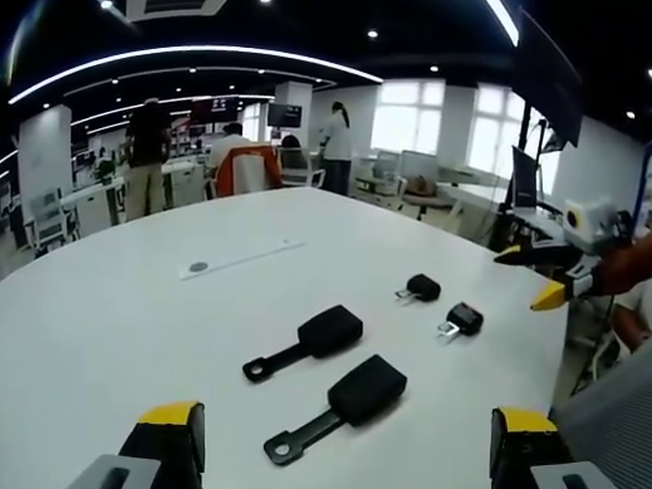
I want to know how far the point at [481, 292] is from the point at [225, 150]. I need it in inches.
101.4 inches

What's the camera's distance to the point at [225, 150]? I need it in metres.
2.424 metres

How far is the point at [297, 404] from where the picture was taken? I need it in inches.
9.2 inches

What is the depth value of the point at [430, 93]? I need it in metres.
4.578 metres

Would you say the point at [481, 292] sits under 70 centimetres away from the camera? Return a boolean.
True

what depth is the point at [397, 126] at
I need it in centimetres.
524.8 centimetres

